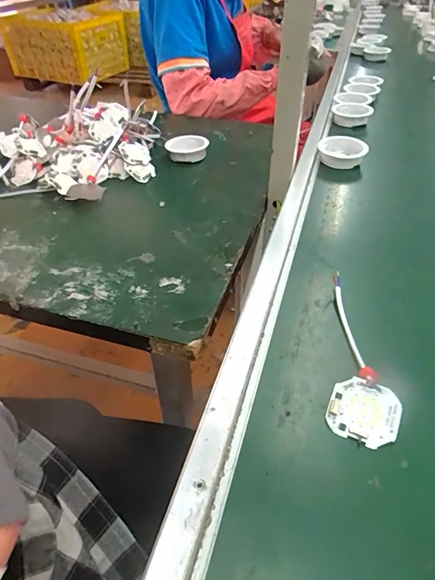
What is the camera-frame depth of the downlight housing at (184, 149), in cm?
67.7
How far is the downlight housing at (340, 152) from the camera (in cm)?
61.8
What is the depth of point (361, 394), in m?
0.321
